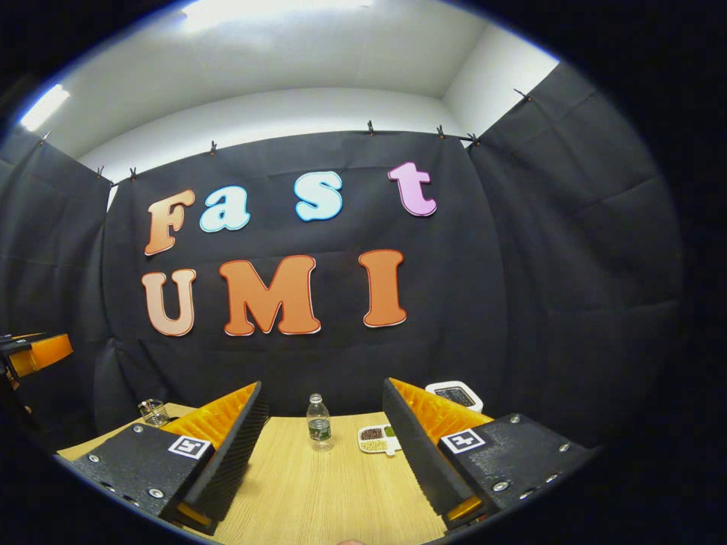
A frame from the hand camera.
As far as I can tell, the toaster seen at (457, 393) is 54.2 cm from the camera.
The estimated depth of the divided dish seen at (377, 437) from the camera is 55.1 cm.
Along the camera's viewing axis, the surface at (275, 377) is 76.2 cm out.
